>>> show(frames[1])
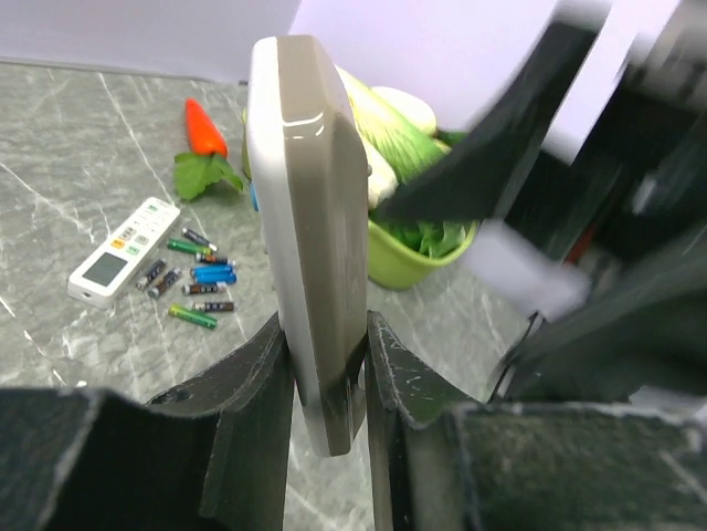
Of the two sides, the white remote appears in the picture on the left.
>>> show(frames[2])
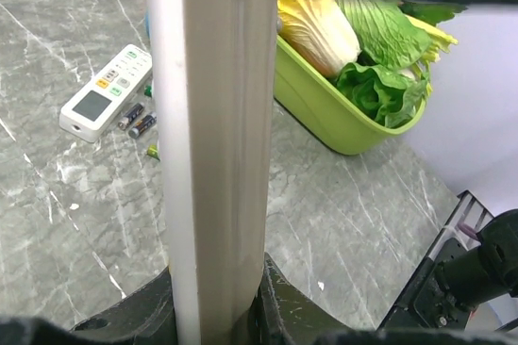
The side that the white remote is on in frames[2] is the left.
